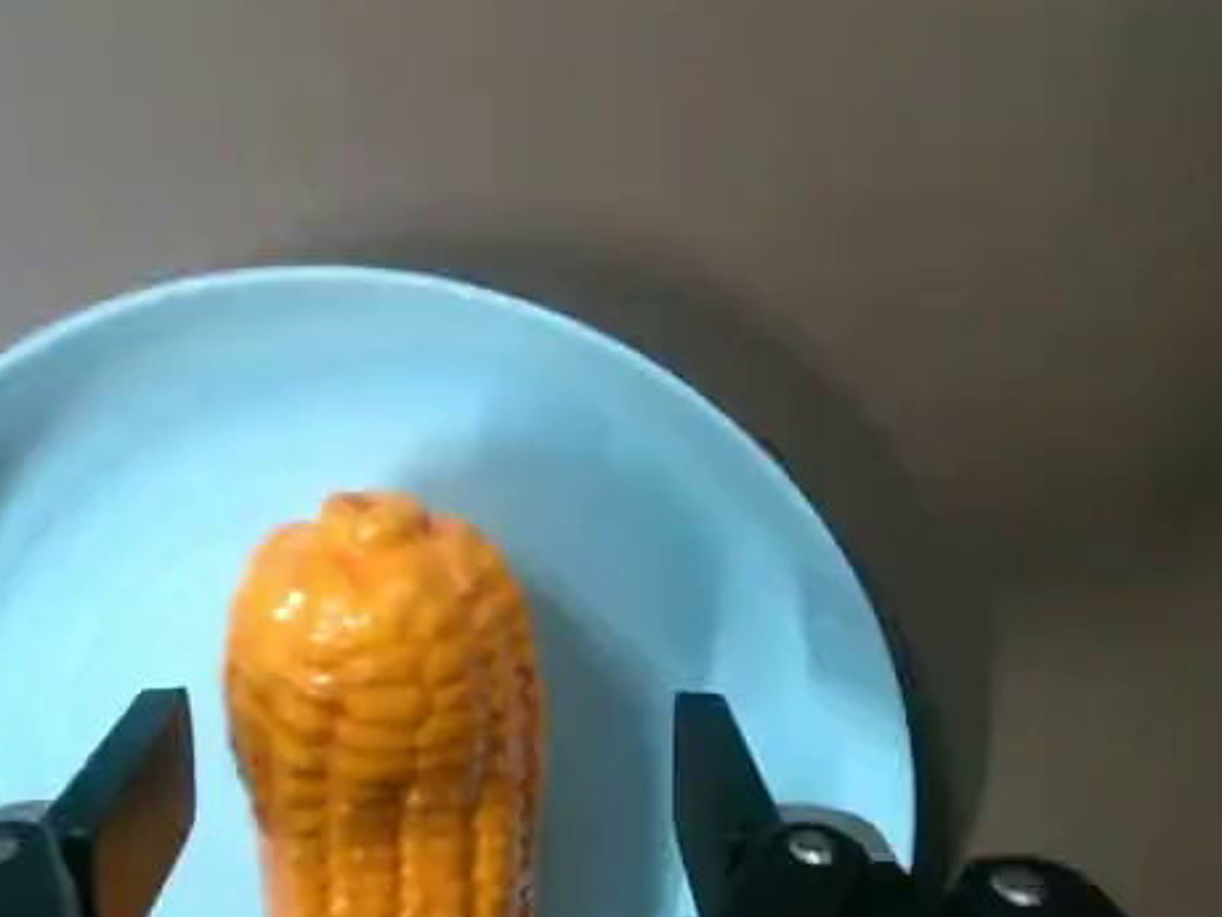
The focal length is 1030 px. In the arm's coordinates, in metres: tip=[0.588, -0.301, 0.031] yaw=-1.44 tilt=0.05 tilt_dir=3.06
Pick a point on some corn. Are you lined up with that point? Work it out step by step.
Corn: at (383, 729)
Spot straight below the gripper: (438, 718)
Error right in the picture ≈ -0.006 m
Error up in the picture ≈ 0.010 m
Picture right, in the arm's axes = (cos(yaw), sin(yaw)) = (cos(-1.44), sin(-1.44)) = (0.130, -0.991)
Picture up, in the arm's axes = (-sin(yaw), cos(yaw)) = (0.991, 0.130)
Move = error right * picture right + error up * picture up = -0.006 * (0.130, -0.991) + 0.010 * (0.991, 0.130) = (0.009, 0.007) m
Target = tip + move = (0.588, -0.301) + (0.009, 0.007) = (0.597, -0.294) m
Distance to move = sqrt(0.009^2 + 0.007^2) = 0.011 m
Lined up (within 0.02 m)? 0.011 < 0.02, so yes
